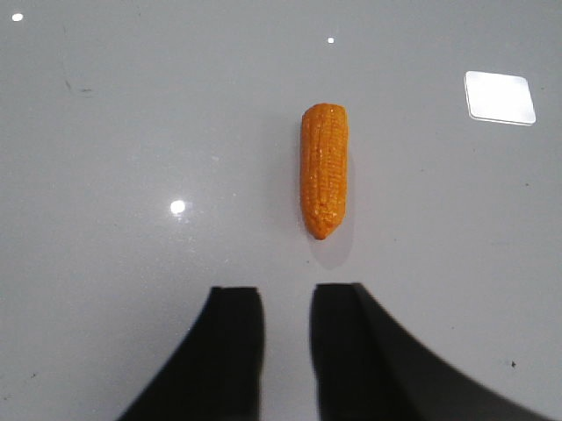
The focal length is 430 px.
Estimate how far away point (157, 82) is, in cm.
46.3
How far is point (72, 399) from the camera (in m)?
0.30
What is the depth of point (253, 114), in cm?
44.5
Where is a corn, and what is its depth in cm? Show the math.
Pixel: (324, 171)
Endpoints: (299, 171), (347, 172)
Size in the image = sqrt((347 - 299)**2 + (172 - 171)**2) = 48 px
Actual size ~ 4.1 cm
Depth = focal length * actual size / size in the image = 430 * 4.1 / 48 = 36.7 cm
